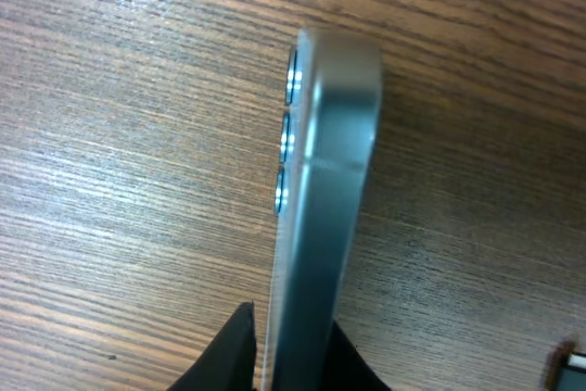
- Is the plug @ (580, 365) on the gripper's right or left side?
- Confirmed: right.
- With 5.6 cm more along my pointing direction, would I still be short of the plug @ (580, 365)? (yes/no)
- No.
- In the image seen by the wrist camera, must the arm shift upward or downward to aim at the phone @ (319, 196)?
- Should be up.
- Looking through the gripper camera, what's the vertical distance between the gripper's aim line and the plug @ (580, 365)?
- I'd say 5.3 cm down.
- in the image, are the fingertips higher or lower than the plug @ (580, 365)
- The fingertips are higher in the image.
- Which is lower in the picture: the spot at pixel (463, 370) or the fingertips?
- The spot at pixel (463, 370) is lower in the picture.
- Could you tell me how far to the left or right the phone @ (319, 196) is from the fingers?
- About 0.6 cm to the right, I think.
